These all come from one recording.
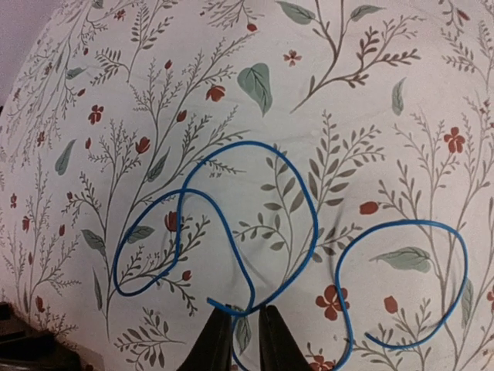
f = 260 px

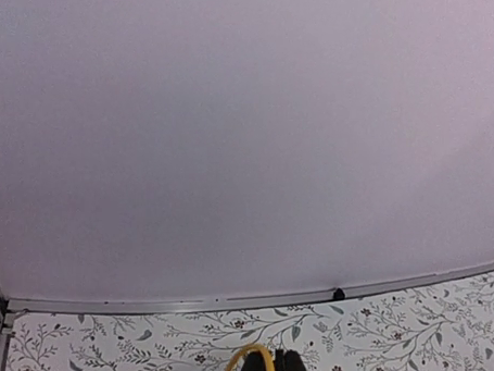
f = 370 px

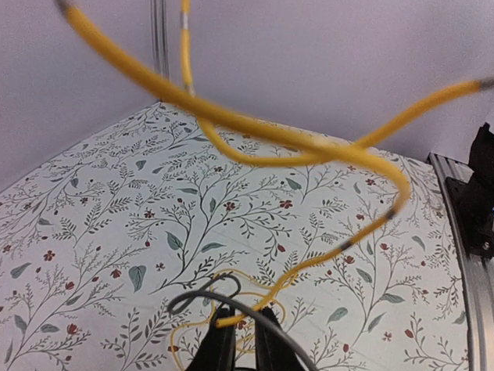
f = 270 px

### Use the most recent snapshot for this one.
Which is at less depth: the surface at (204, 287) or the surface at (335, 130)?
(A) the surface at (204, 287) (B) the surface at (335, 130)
A

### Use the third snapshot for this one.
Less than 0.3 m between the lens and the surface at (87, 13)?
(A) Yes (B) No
B

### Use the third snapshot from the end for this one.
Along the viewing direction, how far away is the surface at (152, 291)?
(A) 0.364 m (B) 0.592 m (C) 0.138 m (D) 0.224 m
C

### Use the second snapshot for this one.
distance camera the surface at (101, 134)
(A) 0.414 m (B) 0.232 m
A

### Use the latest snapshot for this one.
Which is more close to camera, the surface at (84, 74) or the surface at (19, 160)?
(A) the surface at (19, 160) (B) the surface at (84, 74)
A

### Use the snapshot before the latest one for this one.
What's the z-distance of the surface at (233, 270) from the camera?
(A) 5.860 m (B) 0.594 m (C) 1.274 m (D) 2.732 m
B

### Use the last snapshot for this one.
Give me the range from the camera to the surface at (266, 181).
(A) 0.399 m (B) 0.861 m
A

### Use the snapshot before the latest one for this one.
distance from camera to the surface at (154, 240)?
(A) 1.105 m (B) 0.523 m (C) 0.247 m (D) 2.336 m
B

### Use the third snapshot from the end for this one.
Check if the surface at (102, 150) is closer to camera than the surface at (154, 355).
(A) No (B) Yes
A

